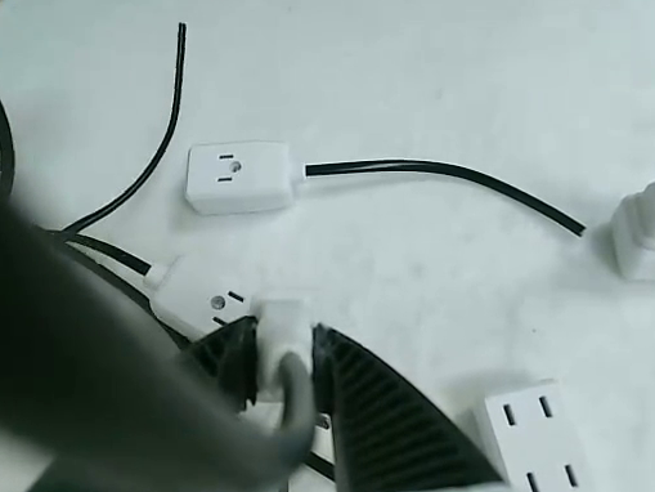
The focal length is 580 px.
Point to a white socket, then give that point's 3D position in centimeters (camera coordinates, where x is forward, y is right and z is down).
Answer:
(198, 303), at (25.3, -5.7, 2.5)

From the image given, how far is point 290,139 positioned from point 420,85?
7.3cm

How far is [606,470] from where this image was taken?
0.668 feet

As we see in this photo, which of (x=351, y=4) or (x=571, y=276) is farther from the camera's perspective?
(x=351, y=4)

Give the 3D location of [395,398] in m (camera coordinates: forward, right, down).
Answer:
(0.105, 0.012, 0.028)

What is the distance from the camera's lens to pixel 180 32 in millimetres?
357

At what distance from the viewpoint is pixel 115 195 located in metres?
0.30

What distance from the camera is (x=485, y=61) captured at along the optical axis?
30.3cm

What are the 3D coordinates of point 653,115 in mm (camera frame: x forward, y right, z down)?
(271, 149, -60)

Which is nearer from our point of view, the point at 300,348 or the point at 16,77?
the point at 300,348

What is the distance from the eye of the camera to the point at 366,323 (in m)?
0.24

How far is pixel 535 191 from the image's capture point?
26.2cm

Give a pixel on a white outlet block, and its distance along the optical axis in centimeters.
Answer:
(539, 457), 19.1 centimeters

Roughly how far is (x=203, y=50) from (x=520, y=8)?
7.07 inches

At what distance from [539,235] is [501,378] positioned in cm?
6.6

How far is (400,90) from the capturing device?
30.4cm

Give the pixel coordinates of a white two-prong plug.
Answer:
(279, 321)

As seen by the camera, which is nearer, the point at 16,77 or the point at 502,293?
the point at 502,293

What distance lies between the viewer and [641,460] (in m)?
0.20
